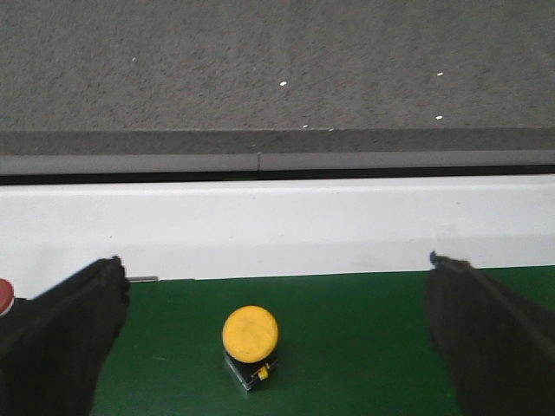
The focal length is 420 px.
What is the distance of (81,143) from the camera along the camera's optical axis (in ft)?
1.575

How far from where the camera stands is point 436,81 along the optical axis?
0.534 m

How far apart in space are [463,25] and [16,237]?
645mm

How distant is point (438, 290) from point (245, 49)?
51.3 cm

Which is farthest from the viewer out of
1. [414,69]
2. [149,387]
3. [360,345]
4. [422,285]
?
[414,69]

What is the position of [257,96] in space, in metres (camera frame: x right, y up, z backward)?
(-0.025, 0.110, -0.506)

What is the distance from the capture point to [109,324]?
0.297 ft

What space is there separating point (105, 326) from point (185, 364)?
283mm

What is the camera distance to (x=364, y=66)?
0.549 meters

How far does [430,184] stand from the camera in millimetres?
554

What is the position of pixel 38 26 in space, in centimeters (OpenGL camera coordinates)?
(-31.9, 21.6, -57.1)

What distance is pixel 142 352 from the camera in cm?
35.0

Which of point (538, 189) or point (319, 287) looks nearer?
point (319, 287)

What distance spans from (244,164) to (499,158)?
0.327 m

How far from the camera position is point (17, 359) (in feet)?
0.201

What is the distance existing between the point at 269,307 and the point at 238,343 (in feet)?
0.273

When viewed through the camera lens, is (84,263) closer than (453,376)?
No

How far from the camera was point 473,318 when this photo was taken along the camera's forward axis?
0.271 feet

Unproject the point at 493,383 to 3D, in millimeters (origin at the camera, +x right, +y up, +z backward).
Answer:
(38, -34, -75)

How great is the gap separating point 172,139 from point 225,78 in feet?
0.349

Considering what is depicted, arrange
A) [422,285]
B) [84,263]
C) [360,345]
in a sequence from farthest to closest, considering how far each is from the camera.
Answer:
1. [84,263]
2. [422,285]
3. [360,345]

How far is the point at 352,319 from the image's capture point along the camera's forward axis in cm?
37.2

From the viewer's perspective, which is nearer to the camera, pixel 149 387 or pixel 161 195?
pixel 149 387
